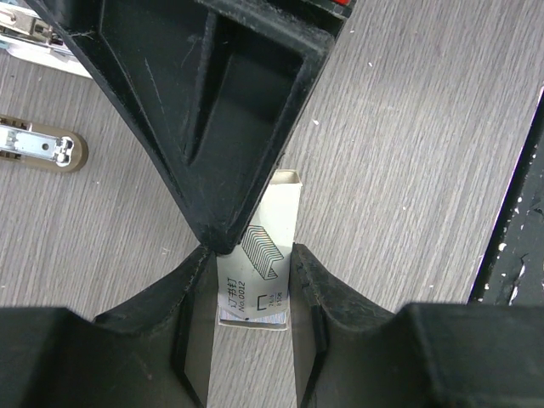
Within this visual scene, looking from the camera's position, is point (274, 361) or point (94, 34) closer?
point (94, 34)

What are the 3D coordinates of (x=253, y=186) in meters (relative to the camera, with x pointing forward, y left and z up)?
(0.106, 0.005, 0.005)

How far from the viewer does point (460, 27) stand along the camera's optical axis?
232 millimetres

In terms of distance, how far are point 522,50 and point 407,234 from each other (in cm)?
13.4

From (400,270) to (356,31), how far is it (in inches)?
6.06

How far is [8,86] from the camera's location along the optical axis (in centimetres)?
23.4

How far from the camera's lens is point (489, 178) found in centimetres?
23.5

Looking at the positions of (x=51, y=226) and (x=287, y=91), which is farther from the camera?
(x=51, y=226)

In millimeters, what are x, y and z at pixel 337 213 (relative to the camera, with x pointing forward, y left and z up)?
(236, -41, -6)

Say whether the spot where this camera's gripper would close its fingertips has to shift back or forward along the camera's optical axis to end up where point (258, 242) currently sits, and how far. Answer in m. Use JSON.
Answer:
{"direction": "back", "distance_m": 0.021}

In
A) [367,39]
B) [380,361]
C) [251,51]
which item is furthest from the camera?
[367,39]

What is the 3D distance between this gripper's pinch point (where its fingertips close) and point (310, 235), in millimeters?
93

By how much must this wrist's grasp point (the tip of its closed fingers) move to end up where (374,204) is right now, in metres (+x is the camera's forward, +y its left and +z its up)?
(0.087, -0.073, 0.018)

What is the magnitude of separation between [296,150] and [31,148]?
6.36 inches

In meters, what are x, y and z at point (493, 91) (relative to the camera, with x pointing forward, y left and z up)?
(0.234, -0.139, 0.070)

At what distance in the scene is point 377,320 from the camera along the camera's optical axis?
7.3 cm

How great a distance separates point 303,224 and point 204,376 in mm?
132

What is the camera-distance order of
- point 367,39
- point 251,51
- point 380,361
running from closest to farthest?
point 380,361 < point 251,51 < point 367,39

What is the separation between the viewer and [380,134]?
9.22 inches

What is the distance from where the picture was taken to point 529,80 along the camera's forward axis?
23.3cm

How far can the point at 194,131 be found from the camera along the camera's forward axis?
10.1cm

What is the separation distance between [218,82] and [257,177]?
1.08 inches

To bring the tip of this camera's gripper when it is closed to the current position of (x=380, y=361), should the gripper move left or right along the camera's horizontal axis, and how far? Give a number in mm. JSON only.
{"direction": "right", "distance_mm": 22}

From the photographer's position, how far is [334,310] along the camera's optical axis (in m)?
0.080

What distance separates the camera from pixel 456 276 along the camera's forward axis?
0.777ft

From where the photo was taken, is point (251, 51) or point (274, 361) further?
point (274, 361)

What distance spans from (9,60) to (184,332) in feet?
0.810
